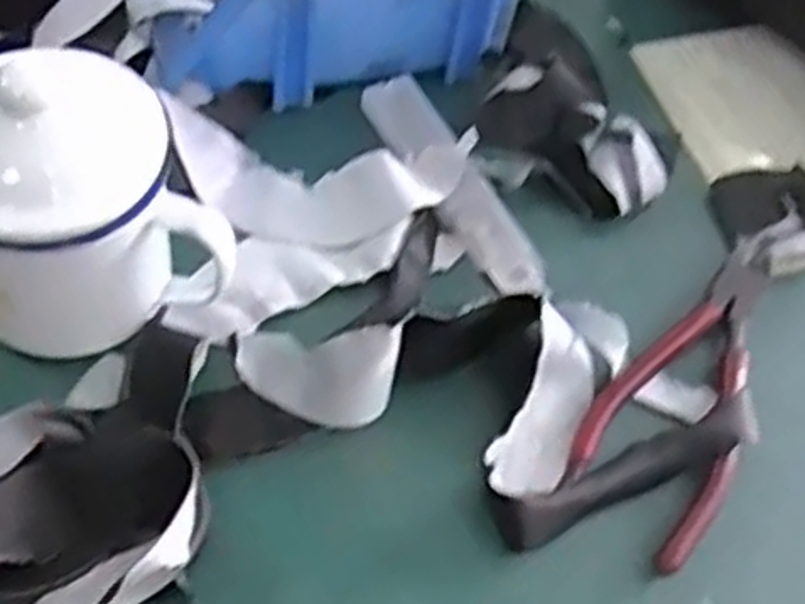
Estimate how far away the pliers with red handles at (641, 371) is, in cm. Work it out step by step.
Endpoints: (797, 215), (659, 574)
Actual span: about 15.2 cm
Span in pixels = sqrt((797 - 659)^2 + (574 - 215)^2) = 385 px
Focal length: about 1050 px
Depth = focal length * actual span / span in pixels = 1050 * 15.2 / 385 = 41.5 cm
